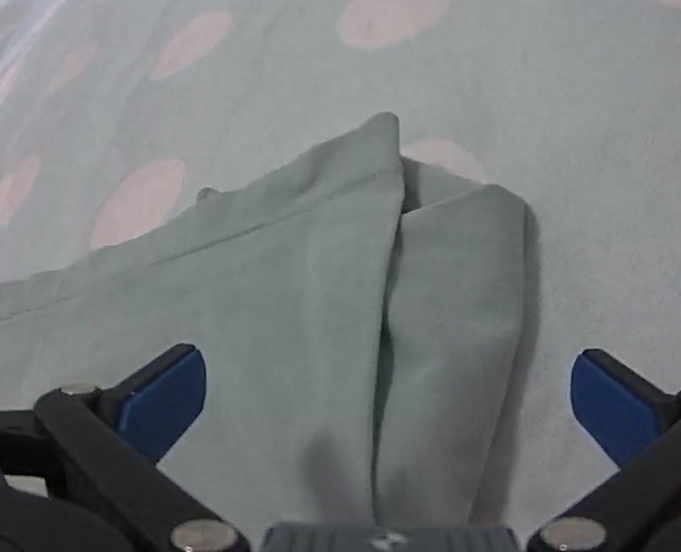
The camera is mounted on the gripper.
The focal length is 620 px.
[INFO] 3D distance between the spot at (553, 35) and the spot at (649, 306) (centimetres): 14.3
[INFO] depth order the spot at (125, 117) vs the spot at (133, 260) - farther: spot at (125, 117)
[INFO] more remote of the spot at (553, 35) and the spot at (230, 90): spot at (230, 90)
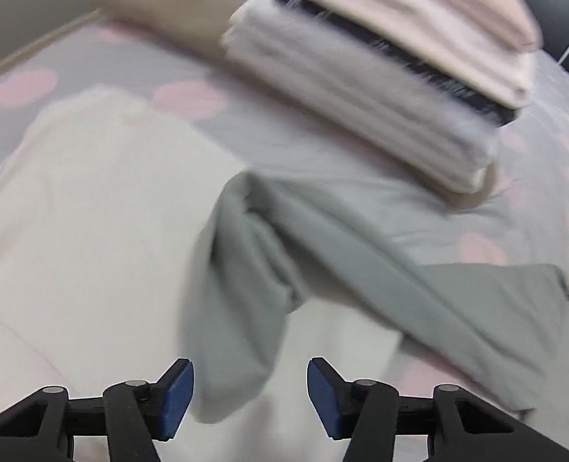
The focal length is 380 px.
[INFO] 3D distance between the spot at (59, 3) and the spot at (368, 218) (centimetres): 131.5
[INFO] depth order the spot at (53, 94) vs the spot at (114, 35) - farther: spot at (114, 35)
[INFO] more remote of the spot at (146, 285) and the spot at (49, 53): spot at (49, 53)
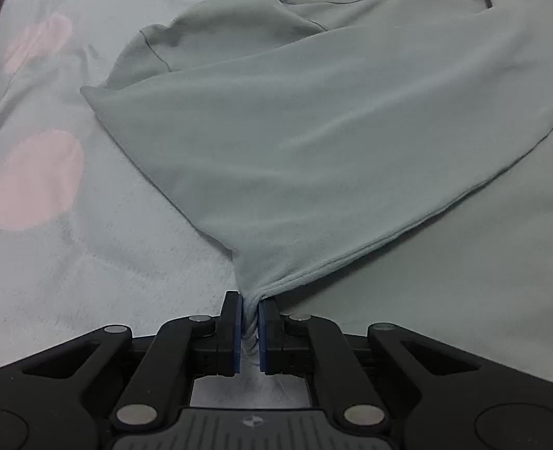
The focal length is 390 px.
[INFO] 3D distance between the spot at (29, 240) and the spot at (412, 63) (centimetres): 25.1
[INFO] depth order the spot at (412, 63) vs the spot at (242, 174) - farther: spot at (412, 63)
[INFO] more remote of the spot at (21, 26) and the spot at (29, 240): spot at (21, 26)
